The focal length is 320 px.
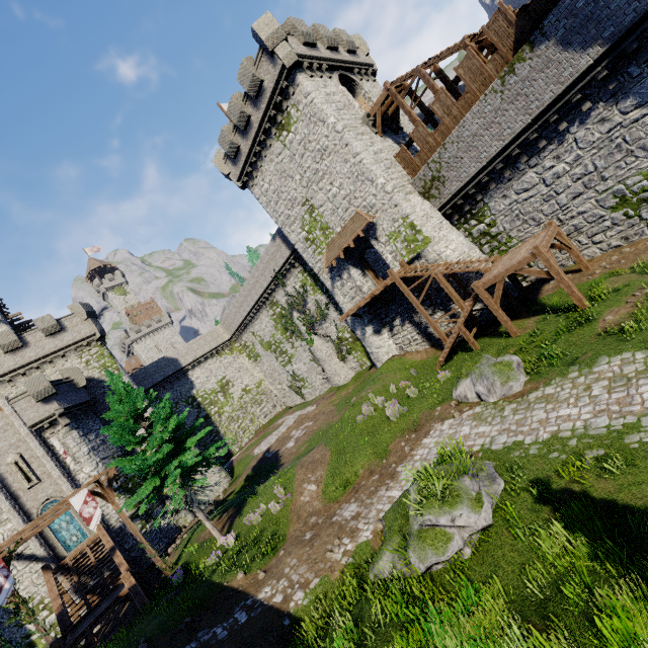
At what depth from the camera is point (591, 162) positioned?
48.3 feet

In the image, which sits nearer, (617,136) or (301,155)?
(617,136)

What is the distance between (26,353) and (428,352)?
1343 inches

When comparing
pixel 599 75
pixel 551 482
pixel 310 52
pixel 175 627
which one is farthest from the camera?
pixel 310 52

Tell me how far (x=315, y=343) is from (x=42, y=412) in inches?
932

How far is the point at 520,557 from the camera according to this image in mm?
6691

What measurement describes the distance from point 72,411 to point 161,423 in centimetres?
1446

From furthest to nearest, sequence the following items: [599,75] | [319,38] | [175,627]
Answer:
[319,38]
[599,75]
[175,627]

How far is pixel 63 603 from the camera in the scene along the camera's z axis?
57.3 feet

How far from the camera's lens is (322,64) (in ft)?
71.4

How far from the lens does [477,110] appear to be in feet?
53.8

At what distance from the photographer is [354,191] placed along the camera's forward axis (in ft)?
71.1

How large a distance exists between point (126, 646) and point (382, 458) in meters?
11.2

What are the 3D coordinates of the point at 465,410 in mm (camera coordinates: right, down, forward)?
(5865, 3595, 13453)

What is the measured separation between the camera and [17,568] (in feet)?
69.6

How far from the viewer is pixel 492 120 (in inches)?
636

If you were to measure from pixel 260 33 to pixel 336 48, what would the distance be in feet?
21.3

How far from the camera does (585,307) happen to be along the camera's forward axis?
12875 millimetres

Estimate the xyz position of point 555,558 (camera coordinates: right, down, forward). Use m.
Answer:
(4.28, 4.33, 5.99)

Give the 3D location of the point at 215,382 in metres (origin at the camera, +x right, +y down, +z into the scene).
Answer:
(-14.94, 7.99, 44.47)

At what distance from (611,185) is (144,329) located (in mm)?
82688

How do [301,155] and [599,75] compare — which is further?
[301,155]

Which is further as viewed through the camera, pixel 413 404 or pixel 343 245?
pixel 343 245
